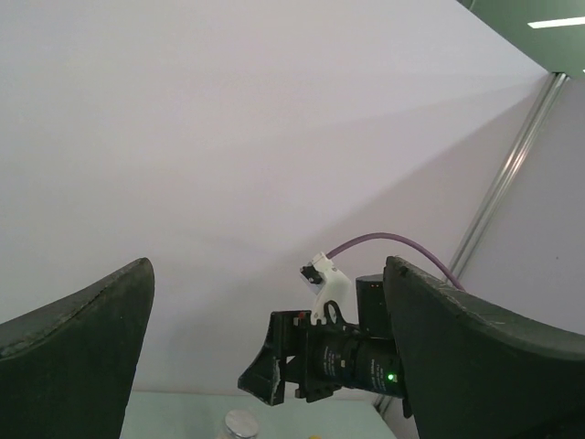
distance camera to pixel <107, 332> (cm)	10.2
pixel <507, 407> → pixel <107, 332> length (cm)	9.4
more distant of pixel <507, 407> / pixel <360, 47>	pixel <360, 47>
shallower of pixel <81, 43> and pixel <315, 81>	pixel <81, 43>
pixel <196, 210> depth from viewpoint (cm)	68.7
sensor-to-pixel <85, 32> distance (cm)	52.0
